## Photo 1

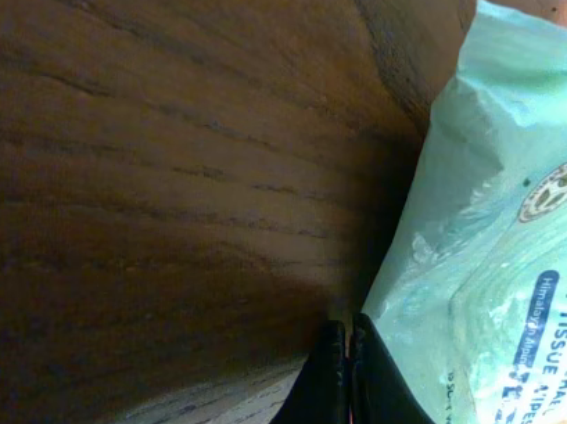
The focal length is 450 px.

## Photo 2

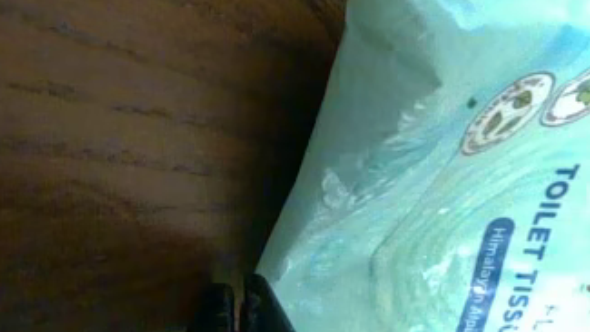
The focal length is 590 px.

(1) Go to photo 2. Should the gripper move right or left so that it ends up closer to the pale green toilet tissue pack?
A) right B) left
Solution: A) right
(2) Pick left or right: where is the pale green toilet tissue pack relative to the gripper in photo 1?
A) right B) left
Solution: A) right
